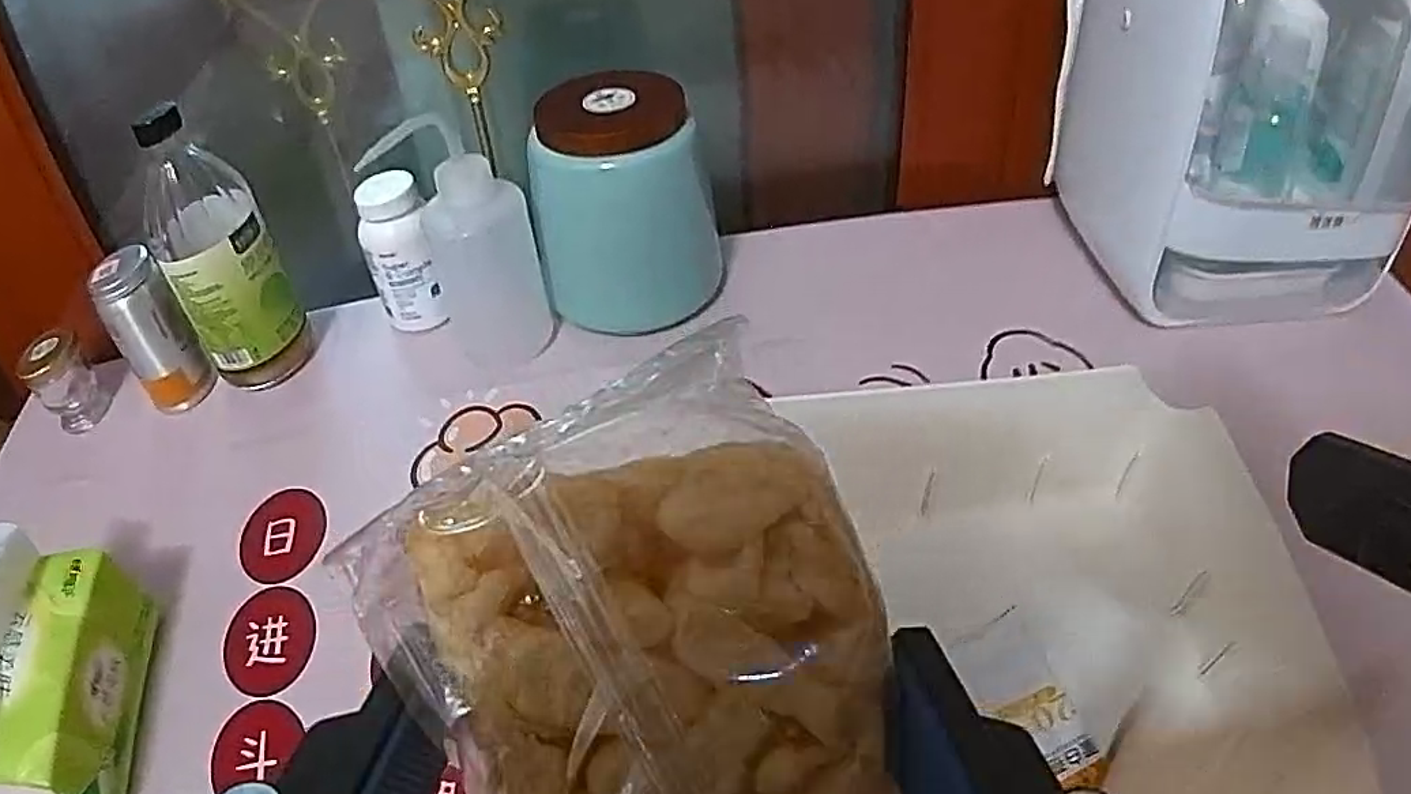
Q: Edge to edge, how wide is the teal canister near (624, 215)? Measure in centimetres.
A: 10.4 centimetres
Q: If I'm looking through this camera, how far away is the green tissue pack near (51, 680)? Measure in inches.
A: 11.9 inches
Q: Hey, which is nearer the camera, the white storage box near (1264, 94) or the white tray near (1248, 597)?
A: the white tray
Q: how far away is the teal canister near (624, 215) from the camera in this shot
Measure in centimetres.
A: 44.9 centimetres
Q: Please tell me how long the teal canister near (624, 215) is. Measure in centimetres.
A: 15.9 centimetres
